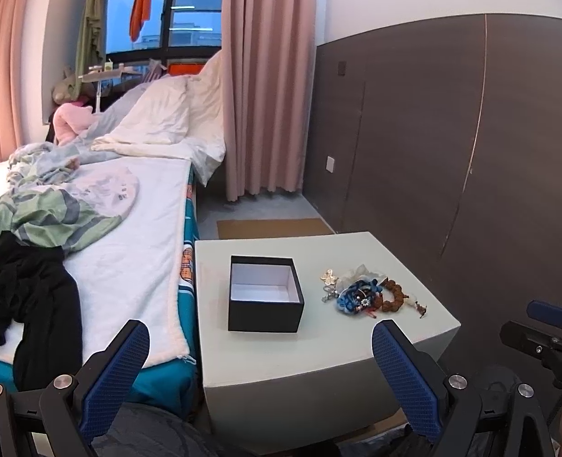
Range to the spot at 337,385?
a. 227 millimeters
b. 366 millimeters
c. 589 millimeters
b
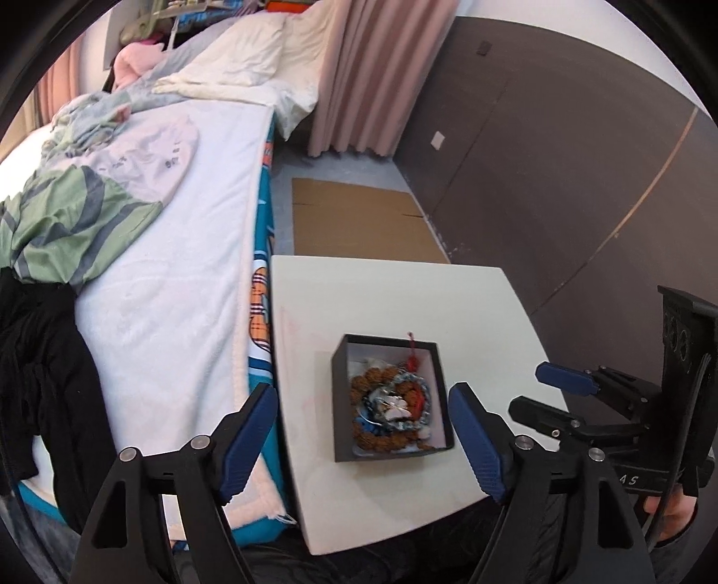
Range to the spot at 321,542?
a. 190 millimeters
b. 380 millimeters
a
